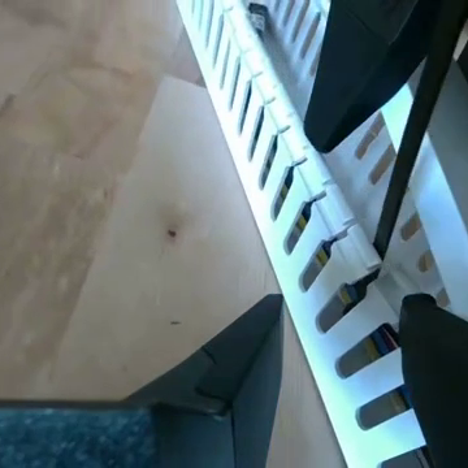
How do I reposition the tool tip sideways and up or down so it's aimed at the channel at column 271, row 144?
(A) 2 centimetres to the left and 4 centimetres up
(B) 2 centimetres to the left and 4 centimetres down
(A) 2 centimetres to the left and 4 centimetres up
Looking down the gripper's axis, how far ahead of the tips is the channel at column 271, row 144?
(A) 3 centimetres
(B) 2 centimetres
(A) 3 centimetres
